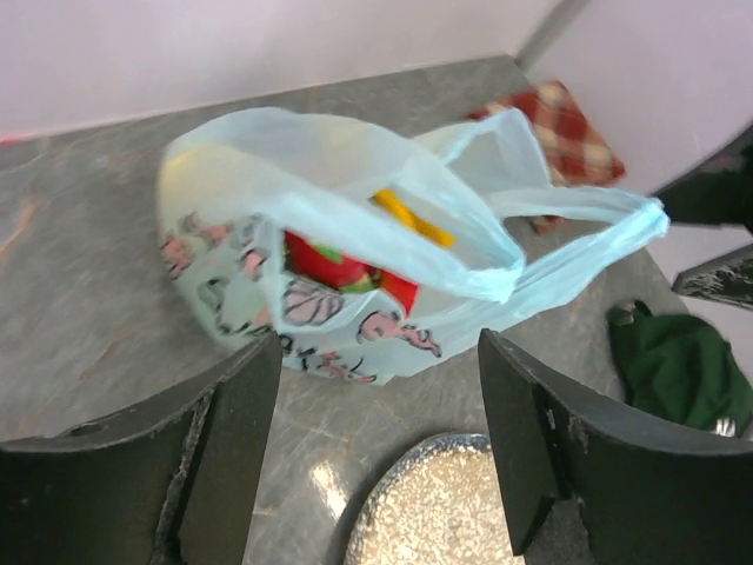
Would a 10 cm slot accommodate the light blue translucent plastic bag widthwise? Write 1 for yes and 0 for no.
0
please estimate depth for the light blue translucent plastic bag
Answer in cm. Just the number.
29.5
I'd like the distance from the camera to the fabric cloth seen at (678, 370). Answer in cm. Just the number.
57.5
